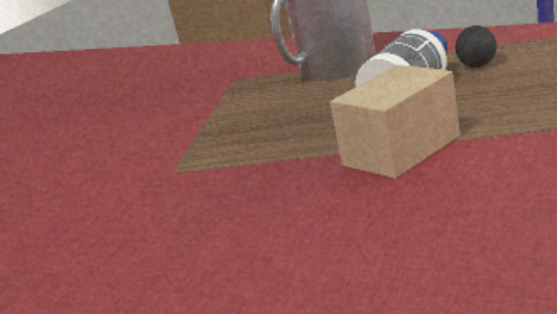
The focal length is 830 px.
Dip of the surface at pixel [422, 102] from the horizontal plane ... 89°
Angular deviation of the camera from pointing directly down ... 67°
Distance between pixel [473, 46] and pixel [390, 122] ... 23.1cm
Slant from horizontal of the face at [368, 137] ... 90°
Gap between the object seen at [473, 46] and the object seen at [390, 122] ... 13.2cm
